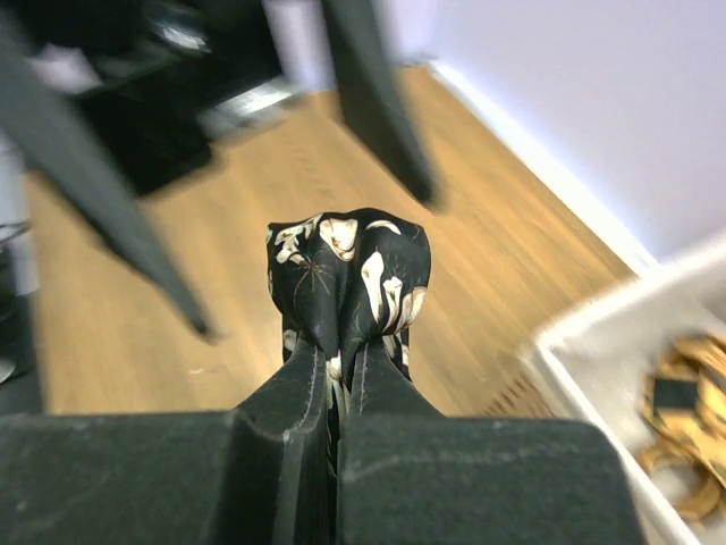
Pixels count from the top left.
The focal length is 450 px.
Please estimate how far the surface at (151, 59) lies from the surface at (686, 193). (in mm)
Best guess: 605 millimeters.
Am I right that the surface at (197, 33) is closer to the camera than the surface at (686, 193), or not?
Yes
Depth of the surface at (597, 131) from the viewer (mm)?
Around 616 millimeters.
